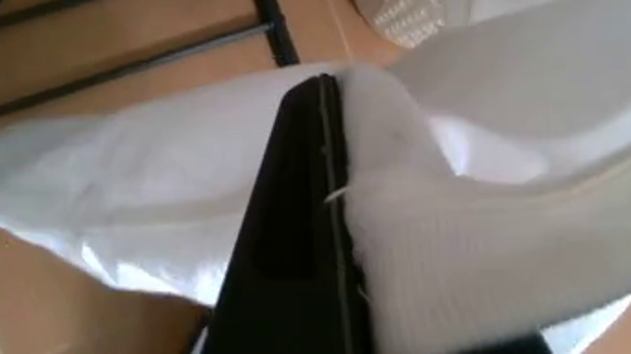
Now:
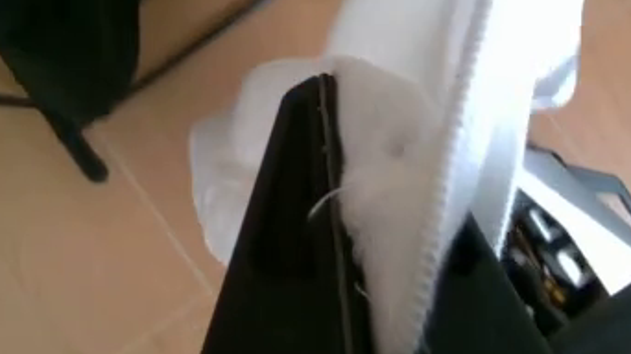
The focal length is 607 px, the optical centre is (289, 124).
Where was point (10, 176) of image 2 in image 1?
out of view
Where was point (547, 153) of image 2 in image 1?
hidden
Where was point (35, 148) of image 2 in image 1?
out of view
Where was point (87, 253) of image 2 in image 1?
out of view
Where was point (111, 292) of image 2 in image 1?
out of view
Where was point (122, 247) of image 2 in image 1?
out of view
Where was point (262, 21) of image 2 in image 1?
[158, 80]
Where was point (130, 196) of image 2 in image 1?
out of view
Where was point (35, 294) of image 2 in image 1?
out of view
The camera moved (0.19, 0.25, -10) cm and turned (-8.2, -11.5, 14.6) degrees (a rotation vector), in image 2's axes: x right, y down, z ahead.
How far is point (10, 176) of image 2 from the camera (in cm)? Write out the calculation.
In image 1: out of view, so can't triangulate
Depth by eye ≈ 134.0 cm
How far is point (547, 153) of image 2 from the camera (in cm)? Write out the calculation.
In image 1: hidden, so can't triangulate
Depth by eye ≈ 112.8 cm
